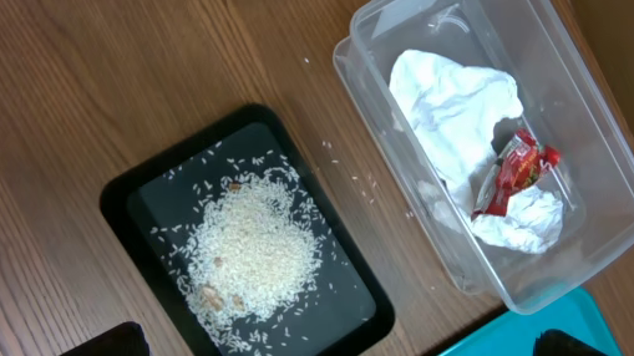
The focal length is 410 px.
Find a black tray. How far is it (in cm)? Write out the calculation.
Position in the image: (148, 197)
Edge pixels: (167, 313), (332, 206)
Size in the image = sqrt((332 - 167)^2 + (313 - 206)^2) = 197 px
Actual size: about 20.1 cm
Distance from the camera = focal length * actual size / size in the image = 410 * 20.1 / 197 = 41.8 cm
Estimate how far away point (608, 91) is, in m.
0.51
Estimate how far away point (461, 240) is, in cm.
41.5
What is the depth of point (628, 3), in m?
0.45
